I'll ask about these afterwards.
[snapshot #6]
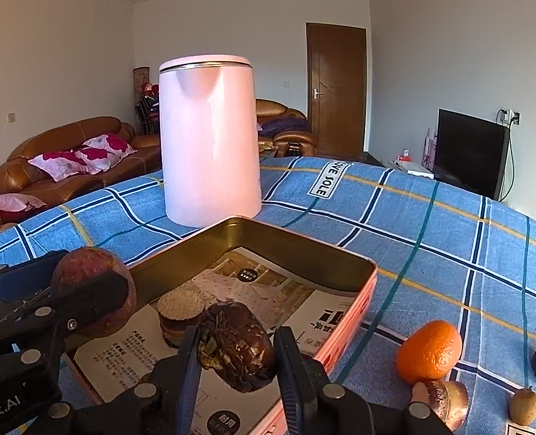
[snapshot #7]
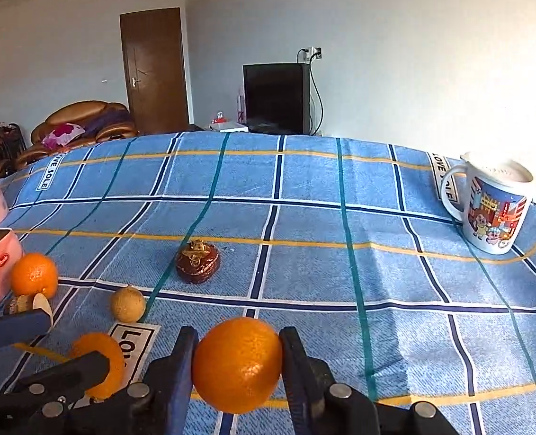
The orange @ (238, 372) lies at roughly four inches from the camera.
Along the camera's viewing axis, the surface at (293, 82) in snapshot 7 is sixty inches out.
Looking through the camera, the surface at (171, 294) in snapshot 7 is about eight inches away.
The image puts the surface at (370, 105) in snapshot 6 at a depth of one hundred fifty-eight inches.
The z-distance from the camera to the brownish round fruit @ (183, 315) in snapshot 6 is seven inches.
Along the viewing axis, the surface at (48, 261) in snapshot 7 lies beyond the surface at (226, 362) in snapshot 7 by four inches.
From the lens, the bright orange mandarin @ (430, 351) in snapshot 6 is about six inches away.
